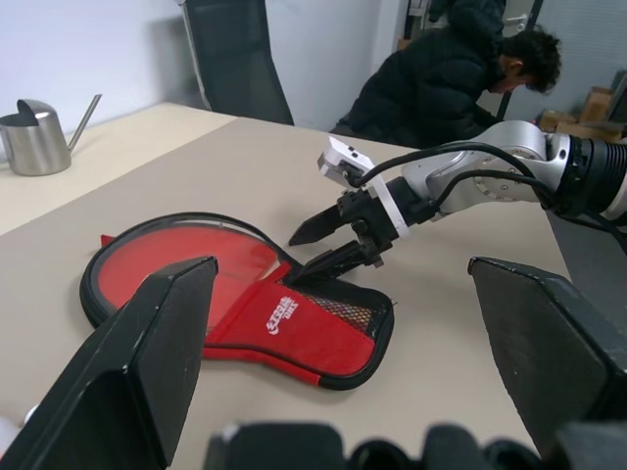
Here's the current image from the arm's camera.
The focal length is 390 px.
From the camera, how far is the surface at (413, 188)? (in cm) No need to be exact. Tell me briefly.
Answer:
In camera coordinates, the surface at (413, 188) has a depth of 35 cm.
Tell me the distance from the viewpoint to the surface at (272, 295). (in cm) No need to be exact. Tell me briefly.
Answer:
Along the camera's viewing axis, the surface at (272, 295) is 35 cm out.
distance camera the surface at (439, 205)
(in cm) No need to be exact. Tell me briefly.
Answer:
In this image, the depth of the surface at (439, 205) is roughly 34 cm.
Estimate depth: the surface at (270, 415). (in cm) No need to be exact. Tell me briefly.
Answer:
From the viewpoint of this photo, the surface at (270, 415) is 27 cm away.
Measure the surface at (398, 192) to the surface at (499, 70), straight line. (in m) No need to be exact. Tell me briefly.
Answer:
The estimated distance from the surface at (499, 70) to the surface at (398, 192) is 0.97 m.
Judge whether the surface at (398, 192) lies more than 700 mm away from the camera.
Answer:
Nope.
